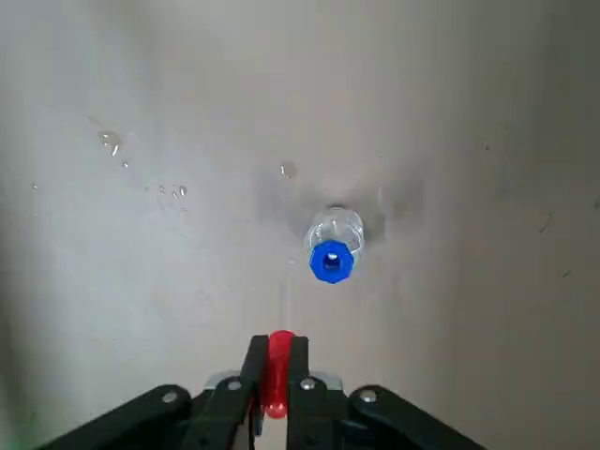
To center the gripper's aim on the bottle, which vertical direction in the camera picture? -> up
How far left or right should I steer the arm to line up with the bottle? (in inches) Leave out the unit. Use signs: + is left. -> -1.2
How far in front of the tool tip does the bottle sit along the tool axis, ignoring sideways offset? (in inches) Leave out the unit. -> 5.6
